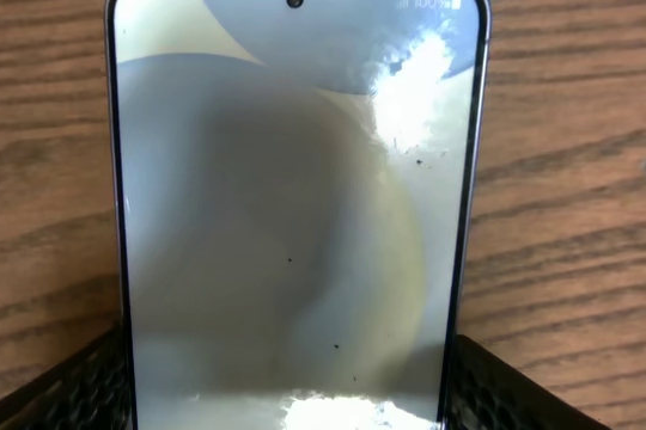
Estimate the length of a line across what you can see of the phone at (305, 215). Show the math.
Physical size ≈ 7.7 cm
Edge pixels: (117, 215), (469, 215)
Size in pixels = 469 - 117 = 352 px
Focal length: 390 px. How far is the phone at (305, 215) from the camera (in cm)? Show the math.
Distance = focal length × physical size / size in pixels = 390 × 7.7 / 352 = 8.5 cm
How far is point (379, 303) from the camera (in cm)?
8.7
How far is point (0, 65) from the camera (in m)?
0.087
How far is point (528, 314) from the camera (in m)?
0.095
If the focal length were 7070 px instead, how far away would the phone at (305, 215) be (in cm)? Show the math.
Distance = focal length × physical size / size in pixels = 7070 × 7.7 / 352 = 154.7 cm
